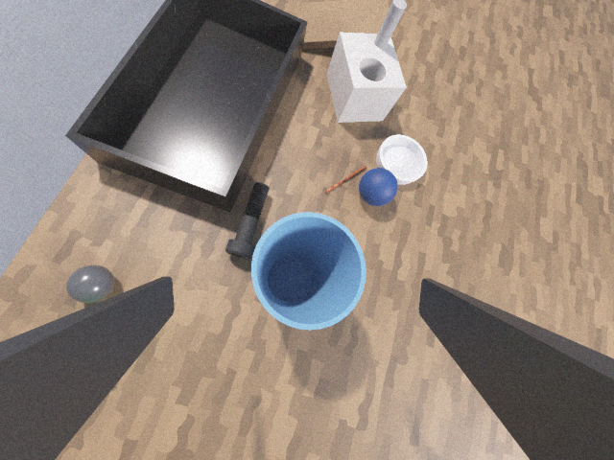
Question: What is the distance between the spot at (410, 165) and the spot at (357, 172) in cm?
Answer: 7.0

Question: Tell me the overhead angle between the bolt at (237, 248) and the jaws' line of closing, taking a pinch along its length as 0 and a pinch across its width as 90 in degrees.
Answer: 75

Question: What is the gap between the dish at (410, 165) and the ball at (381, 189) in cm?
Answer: 0.8

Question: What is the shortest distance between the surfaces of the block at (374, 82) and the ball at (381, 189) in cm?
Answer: 7.4

